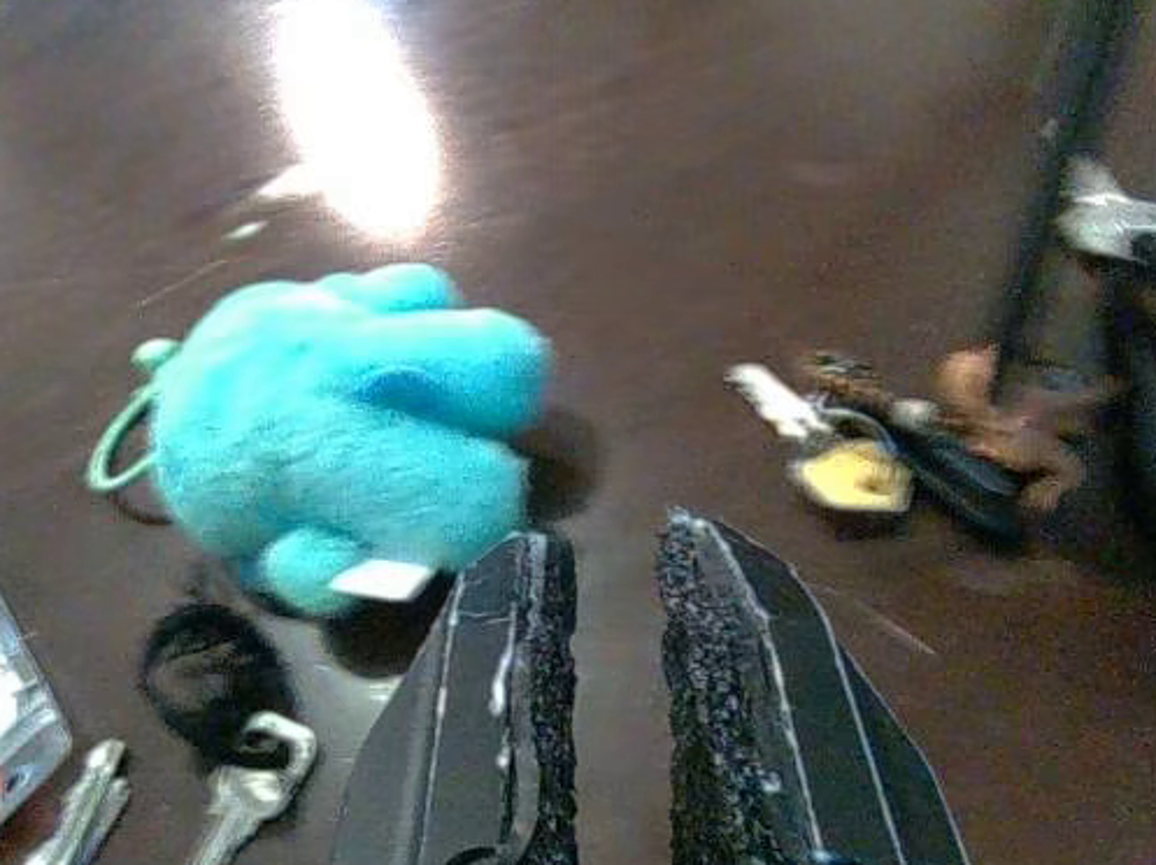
> Which way could the keys located at (880,449) slide in the image and risk hitting the plush, left or right?
Left.
> Which direction, right or left, is a sideways-moving arm going if it passes over the plush before the keys located at (880,449)?
Right.
